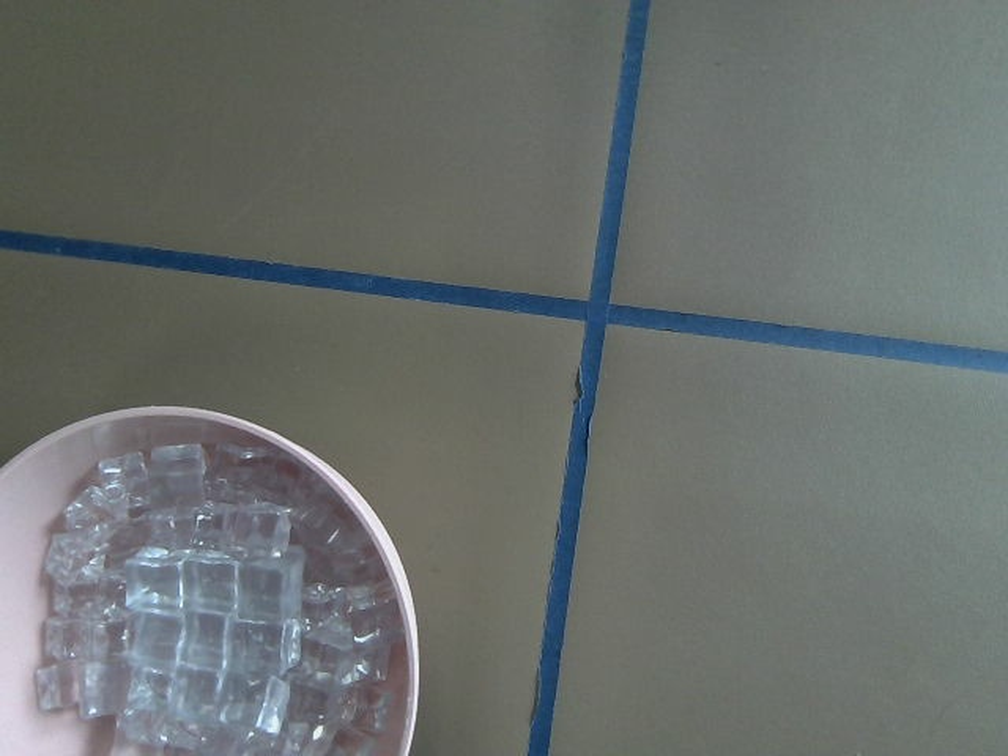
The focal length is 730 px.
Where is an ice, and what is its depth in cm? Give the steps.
Position in the image: (54, 681)
Endpoints: (55, 664), (59, 707)
Span in the image = sqrt((59 - 55)^2 + (707 - 664)^2) = 43 px
Actual span: about 1.9 cm
Distance = focal length * actual span / span in the image = 730 * 1.9 / 43 = 32.3 cm
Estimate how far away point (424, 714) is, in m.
0.37
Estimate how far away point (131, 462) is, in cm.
32.6
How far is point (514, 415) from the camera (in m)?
0.37
